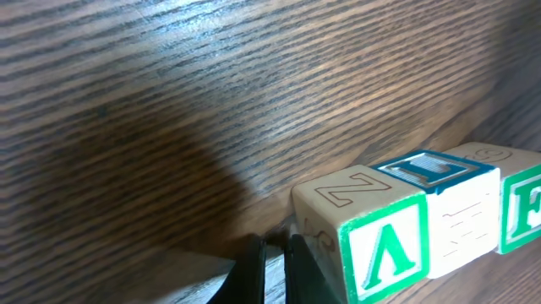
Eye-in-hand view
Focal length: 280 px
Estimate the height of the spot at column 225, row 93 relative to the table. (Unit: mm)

It's 0 mm up.

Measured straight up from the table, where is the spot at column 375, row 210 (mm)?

Its height is 29 mm.

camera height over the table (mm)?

The camera is at 85 mm.

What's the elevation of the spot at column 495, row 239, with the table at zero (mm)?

It's 31 mm up.

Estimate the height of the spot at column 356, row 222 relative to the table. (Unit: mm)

Its height is 30 mm.

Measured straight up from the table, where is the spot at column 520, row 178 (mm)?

It's 30 mm up.

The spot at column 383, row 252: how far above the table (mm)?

It's 31 mm up.

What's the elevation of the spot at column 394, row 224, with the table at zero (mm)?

It's 31 mm up.

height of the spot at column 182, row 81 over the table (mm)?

It's 0 mm up.

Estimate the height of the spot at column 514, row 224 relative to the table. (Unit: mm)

It's 31 mm up.

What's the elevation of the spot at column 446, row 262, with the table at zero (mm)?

It's 31 mm up.

